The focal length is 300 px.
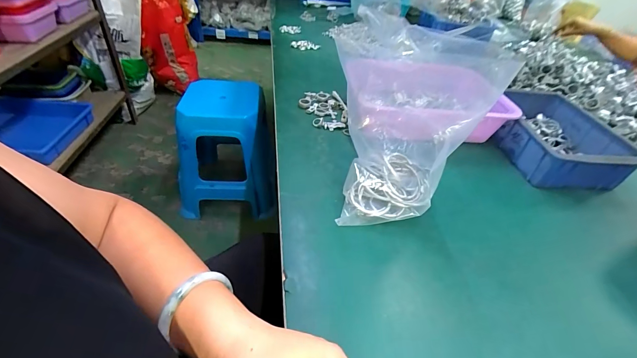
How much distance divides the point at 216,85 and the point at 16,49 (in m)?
0.64

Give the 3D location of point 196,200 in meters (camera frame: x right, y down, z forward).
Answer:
(-0.495, 0.086, 1.238)

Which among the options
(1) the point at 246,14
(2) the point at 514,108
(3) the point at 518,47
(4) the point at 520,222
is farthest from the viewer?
(1) the point at 246,14

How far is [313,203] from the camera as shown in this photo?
0.44 metres

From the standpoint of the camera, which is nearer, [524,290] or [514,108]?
[524,290]

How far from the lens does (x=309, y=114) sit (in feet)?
2.01

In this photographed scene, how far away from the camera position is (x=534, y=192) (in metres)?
0.51

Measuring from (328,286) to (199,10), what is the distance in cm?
275.5

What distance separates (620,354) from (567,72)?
710 mm

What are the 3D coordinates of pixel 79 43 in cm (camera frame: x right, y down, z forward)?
(-110.8, -62.7, 141.3)

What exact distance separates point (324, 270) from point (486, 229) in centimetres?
25.1

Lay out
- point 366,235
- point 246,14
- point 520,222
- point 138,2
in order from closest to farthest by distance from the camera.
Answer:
point 366,235 < point 520,222 < point 138,2 < point 246,14

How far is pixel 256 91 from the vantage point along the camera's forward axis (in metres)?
1.27

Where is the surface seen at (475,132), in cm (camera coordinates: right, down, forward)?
(29.3, -8.7, 56.7)

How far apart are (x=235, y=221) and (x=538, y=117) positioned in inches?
46.52

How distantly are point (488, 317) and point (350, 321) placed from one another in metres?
0.16

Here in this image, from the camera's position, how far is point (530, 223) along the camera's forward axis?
45.9cm

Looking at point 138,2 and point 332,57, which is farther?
point 138,2

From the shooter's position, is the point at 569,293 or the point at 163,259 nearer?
the point at 163,259

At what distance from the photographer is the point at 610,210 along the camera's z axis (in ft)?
1.62

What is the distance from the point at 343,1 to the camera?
1266 millimetres

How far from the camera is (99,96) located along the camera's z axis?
1.58m

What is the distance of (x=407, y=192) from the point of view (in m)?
0.43
